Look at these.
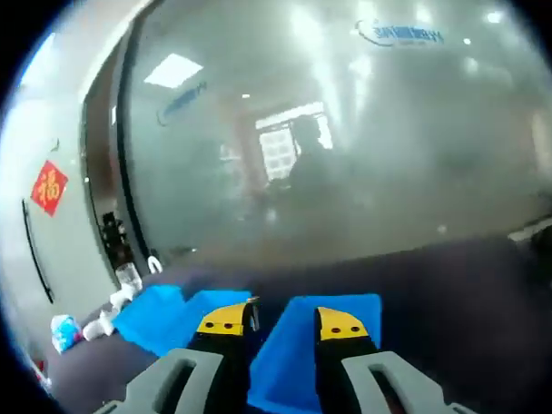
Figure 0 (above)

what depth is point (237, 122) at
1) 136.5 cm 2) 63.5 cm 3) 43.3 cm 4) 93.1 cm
3) 43.3 cm
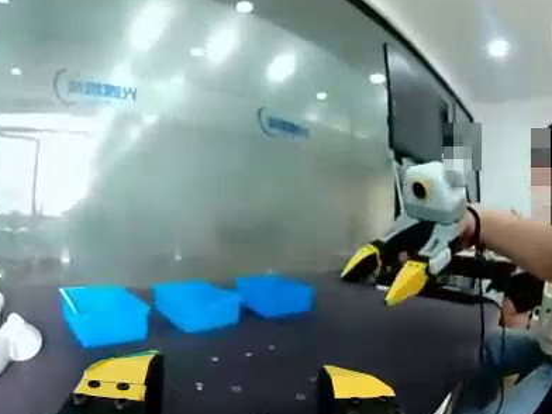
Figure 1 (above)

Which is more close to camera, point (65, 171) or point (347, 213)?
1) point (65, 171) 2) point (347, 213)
1) point (65, 171)
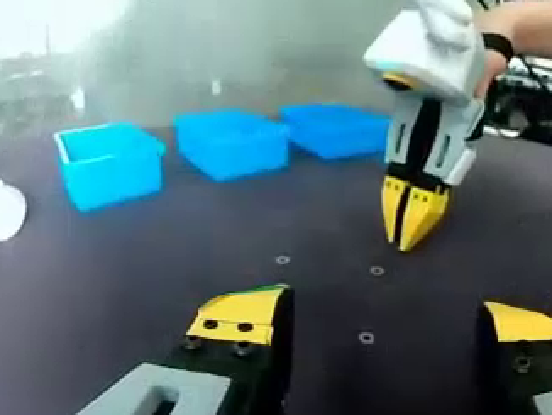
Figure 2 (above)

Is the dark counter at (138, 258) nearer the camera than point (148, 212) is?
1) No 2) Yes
2) Yes
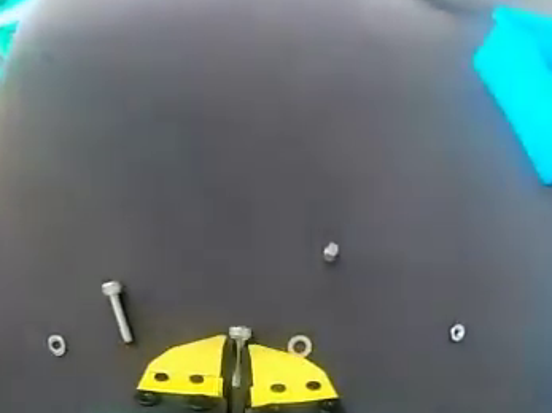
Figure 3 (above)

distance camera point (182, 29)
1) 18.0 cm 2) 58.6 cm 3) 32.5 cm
1) 18.0 cm
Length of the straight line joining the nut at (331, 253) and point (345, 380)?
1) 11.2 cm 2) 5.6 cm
2) 5.6 cm
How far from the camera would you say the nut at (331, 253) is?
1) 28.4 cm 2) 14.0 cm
2) 14.0 cm
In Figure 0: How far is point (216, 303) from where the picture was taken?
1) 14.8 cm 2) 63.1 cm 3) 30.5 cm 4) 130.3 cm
3) 30.5 cm
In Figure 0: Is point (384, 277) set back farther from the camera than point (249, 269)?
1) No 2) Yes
1) No
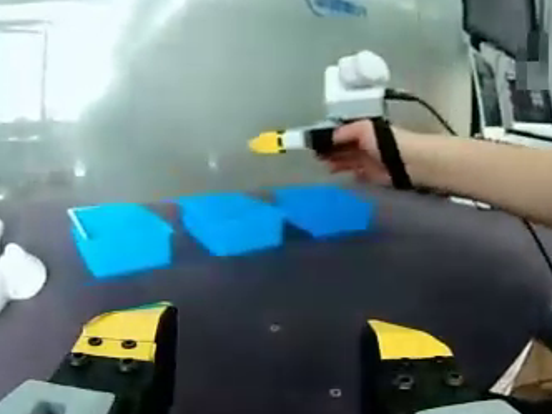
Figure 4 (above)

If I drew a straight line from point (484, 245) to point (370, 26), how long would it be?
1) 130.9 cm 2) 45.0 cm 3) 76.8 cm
3) 76.8 cm
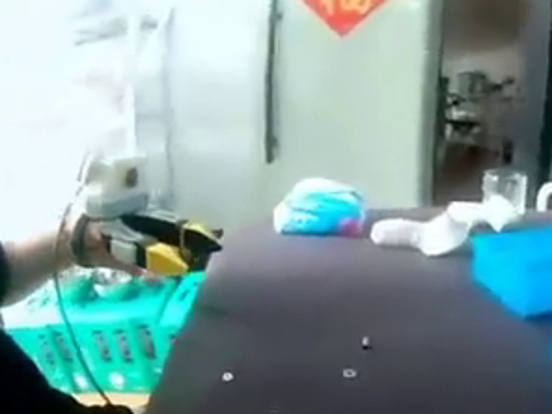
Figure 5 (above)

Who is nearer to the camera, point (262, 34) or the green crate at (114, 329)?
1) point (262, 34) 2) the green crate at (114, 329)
2) the green crate at (114, 329)
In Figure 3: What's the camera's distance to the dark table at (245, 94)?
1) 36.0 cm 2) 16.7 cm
2) 16.7 cm
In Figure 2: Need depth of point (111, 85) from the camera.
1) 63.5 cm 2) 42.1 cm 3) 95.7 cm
1) 63.5 cm
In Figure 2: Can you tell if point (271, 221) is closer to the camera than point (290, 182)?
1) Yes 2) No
1) Yes
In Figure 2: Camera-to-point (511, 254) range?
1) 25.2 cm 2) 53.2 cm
1) 25.2 cm
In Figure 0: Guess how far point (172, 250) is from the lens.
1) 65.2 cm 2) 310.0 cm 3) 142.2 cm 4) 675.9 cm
1) 65.2 cm
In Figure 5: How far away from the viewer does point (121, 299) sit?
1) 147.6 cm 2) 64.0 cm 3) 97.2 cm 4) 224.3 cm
1) 147.6 cm
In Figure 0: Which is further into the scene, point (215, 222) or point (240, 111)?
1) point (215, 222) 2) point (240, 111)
1) point (215, 222)
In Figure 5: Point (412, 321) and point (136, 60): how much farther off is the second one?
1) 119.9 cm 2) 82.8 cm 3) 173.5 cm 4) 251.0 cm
1) 119.9 cm
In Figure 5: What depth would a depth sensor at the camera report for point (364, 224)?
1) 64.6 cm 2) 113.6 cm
1) 64.6 cm
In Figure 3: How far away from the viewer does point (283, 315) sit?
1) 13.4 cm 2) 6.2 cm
1) 13.4 cm
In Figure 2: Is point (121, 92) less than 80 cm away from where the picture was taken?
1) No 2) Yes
2) Yes
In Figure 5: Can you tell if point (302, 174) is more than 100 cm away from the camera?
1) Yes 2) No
1) Yes
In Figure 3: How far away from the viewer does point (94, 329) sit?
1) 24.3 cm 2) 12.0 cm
2) 12.0 cm
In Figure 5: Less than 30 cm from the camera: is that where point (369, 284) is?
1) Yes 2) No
2) No
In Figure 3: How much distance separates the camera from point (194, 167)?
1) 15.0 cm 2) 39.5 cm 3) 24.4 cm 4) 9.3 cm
1) 15.0 cm
